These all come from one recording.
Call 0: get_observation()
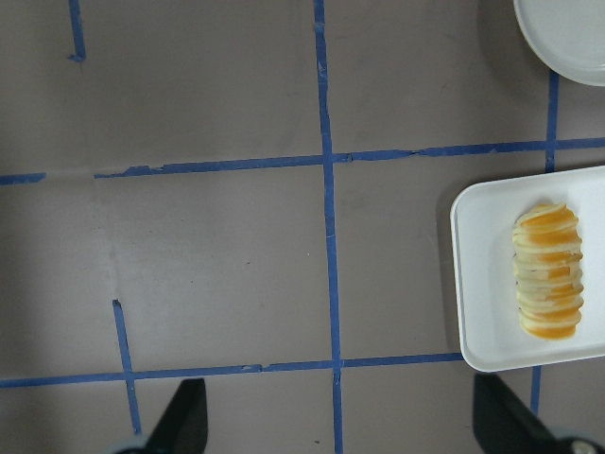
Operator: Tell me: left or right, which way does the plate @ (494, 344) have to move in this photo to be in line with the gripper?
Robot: left
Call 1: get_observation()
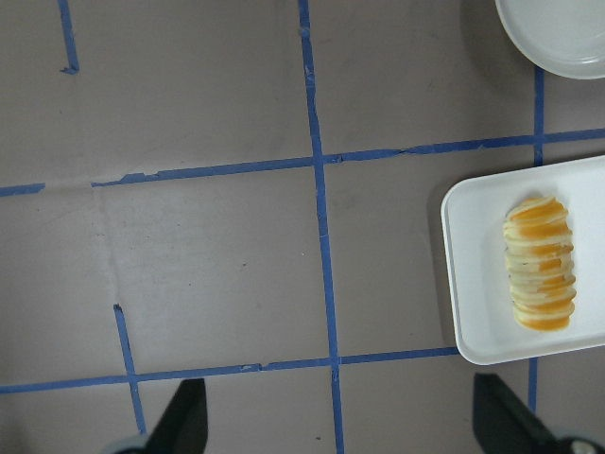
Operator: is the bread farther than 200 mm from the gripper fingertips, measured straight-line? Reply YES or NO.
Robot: YES
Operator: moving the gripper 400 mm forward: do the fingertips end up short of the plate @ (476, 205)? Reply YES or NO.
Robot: NO
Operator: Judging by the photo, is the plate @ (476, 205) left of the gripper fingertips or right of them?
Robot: right
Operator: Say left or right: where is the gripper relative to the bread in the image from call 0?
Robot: left
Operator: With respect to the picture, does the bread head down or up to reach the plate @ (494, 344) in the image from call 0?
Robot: down
